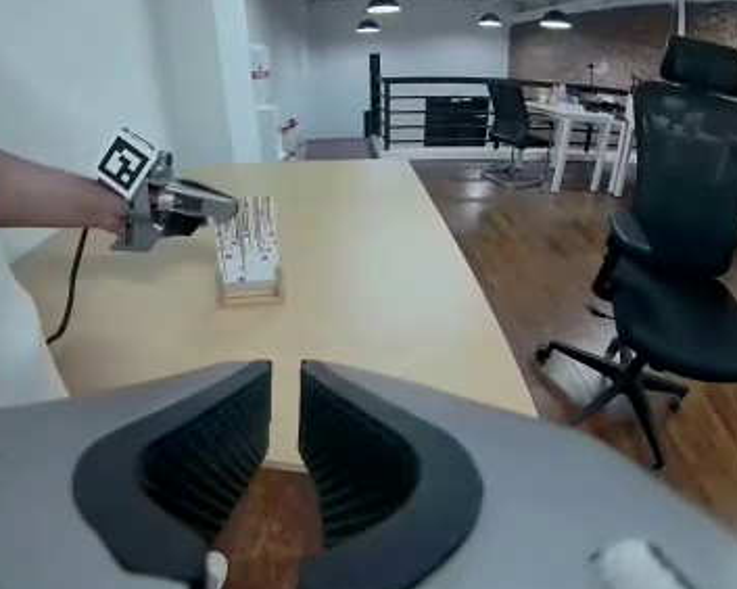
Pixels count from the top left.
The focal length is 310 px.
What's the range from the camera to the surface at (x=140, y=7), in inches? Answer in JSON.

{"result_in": 25.5}

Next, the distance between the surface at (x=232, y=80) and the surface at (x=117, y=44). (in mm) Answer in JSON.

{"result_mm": 592}

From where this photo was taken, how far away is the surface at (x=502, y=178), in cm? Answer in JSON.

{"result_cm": 301.3}

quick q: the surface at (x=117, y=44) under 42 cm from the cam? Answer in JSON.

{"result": false}

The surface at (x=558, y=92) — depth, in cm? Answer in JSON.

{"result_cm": 245.4}

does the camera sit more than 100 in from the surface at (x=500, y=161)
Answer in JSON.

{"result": true}

